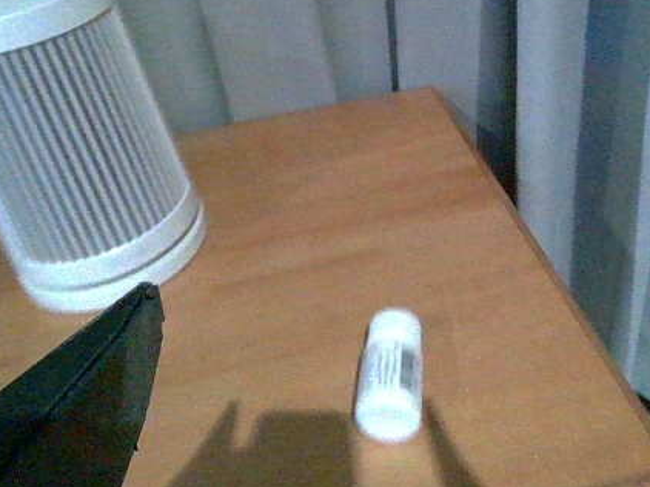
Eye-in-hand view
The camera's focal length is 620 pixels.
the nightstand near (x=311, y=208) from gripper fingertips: 33.5 cm
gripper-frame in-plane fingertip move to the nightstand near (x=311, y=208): left 4.1 cm and down 17.1 cm
